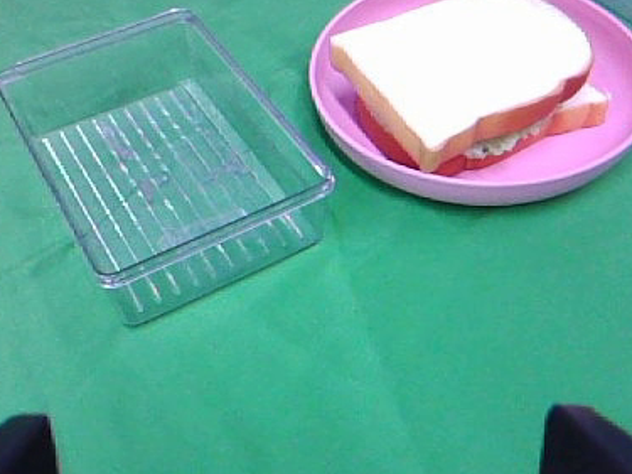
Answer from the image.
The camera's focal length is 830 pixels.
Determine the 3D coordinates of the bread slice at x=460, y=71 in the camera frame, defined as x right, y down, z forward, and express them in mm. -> (97, -104, 486)
